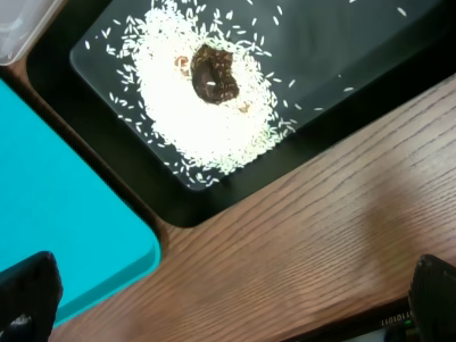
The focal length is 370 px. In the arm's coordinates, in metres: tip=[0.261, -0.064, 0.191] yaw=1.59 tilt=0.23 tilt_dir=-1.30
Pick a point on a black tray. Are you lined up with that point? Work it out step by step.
Black tray: at (414, 48)
Going straight down, the gripper lands at: (296, 62)
Gap right in the image ≈ 0.076 m
Gap up in the image ≈ 0.015 m
Image right, in the arm's axes = (cos(yaw), sin(yaw)) = (cos(1.59), sin(1.59)) = (-0.019, 1.000)
Image up, in the arm's axes = (-sin(yaw), cos(yaw)) = (-1.000, -0.019)
Move = gap right × image right + gap up × image up = 0.076 × (-0.019, 1.000) + 0.015 × (-1.000, -0.019) = (-0.016, 0.076) m
New position = tip + move = (0.261, -0.064) + (-0.016, 0.076) = (0.245, 0.012) m
Length of the move = √((-0.016)² + 0.076²) = 0.078 m
Lined up (within 0.02 m)? 0.078 ≥ 0.02, so no
